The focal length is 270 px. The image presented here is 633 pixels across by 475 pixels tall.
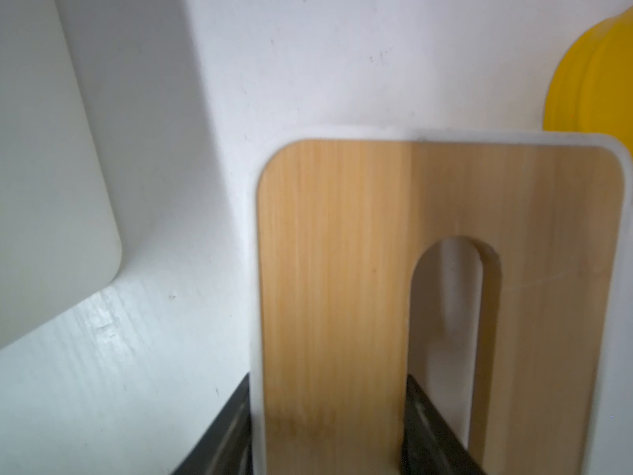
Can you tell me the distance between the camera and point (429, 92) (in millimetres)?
126

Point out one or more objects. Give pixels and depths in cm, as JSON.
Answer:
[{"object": "bamboo lid", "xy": [334, 267], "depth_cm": 6.9}]

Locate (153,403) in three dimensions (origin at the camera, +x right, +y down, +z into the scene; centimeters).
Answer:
(-7.5, 7.2, 12.6)

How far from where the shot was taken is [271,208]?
0.066 metres

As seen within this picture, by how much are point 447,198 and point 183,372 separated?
13.1 centimetres

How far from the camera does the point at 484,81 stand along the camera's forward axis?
0.130m

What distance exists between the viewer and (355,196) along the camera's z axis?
6.8cm

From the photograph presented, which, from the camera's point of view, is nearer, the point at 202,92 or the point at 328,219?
the point at 328,219

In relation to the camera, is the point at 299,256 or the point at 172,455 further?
the point at 172,455

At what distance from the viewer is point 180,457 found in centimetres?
13.2

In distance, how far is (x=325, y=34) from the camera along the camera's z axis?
114 mm

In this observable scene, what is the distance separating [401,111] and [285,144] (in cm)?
8.4

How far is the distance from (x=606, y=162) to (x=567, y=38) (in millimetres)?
108

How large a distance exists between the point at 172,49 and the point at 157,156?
3.9cm

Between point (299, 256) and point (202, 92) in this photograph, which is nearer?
point (299, 256)

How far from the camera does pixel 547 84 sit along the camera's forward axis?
0.447 ft

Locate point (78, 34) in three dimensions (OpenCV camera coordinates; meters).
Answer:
(-0.087, -0.070, 0.100)

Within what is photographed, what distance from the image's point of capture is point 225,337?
127mm
